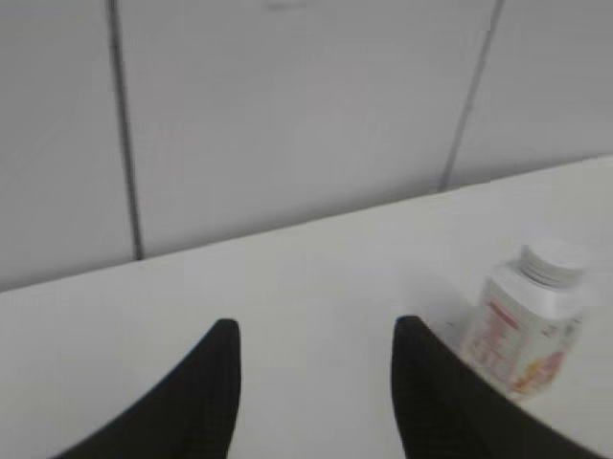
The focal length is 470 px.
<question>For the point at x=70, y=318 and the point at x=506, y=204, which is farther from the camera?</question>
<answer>point at x=506, y=204</answer>
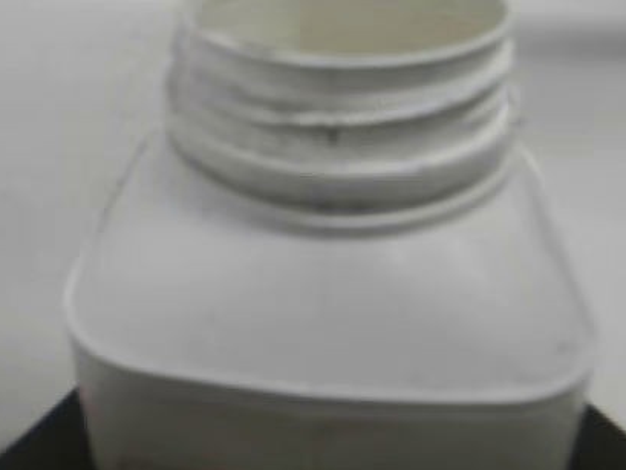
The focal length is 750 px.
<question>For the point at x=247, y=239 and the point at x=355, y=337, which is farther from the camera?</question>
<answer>point at x=247, y=239</answer>
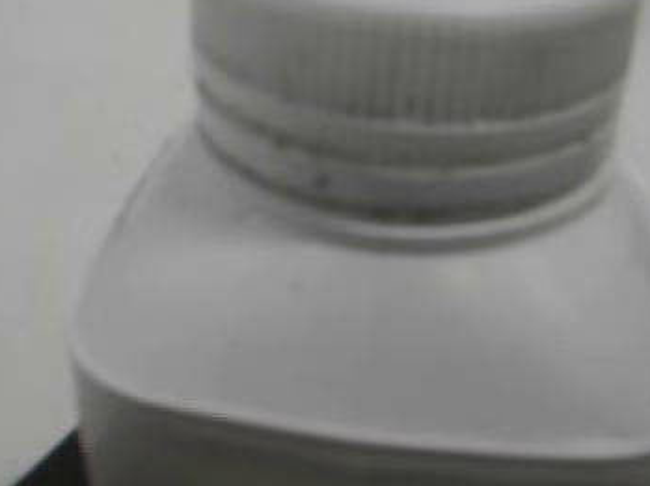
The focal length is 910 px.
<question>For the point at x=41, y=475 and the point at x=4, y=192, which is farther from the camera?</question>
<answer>point at x=4, y=192</answer>
